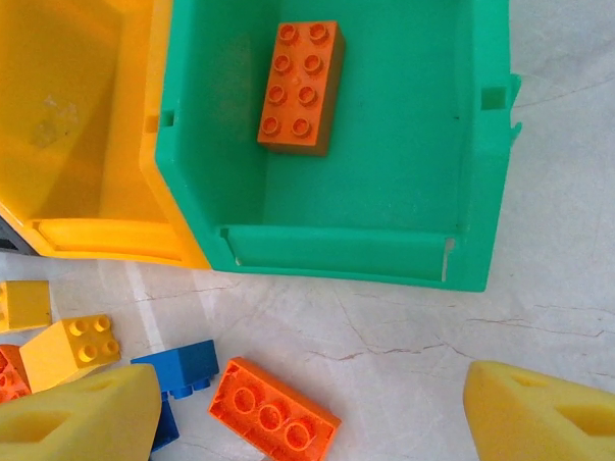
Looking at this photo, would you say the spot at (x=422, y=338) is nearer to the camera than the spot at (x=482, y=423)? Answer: No
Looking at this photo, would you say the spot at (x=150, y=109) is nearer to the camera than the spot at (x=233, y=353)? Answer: Yes
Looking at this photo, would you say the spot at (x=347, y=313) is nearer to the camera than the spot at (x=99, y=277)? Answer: Yes
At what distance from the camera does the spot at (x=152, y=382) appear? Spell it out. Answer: Nine centimetres
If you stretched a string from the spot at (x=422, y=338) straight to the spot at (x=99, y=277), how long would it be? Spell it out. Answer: Twenty-one centimetres
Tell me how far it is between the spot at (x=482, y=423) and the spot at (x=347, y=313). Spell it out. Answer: Twelve centimetres
